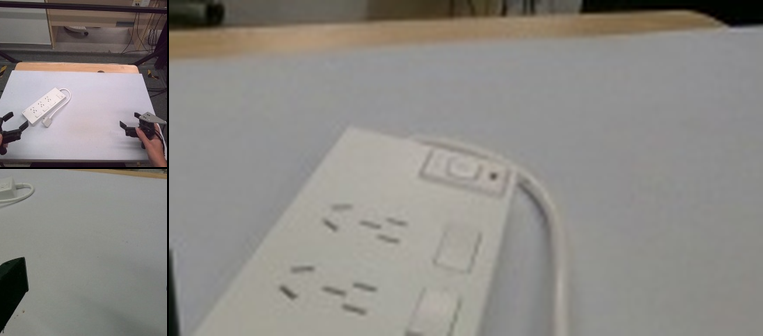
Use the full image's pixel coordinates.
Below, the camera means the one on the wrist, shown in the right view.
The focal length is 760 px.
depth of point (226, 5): 221.8 centimetres
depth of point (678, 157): 45.6 centimetres
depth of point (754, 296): 34.4 centimetres
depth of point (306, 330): 23.6 centimetres
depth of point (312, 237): 28.0 centimetres
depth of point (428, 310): 25.4 centimetres
